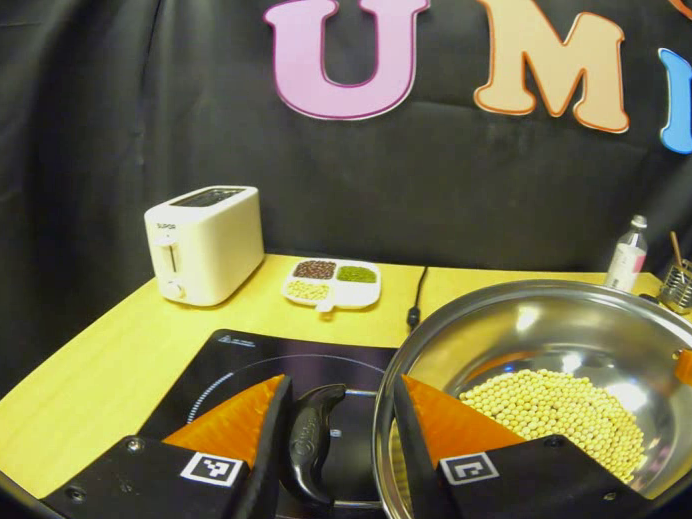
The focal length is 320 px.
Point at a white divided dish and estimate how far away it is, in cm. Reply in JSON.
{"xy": [333, 282], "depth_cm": 49.4}
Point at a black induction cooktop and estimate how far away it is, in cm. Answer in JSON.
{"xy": [263, 372], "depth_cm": 25.9}
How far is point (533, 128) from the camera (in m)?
0.44
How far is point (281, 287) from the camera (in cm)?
50.1
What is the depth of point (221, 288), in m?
0.43
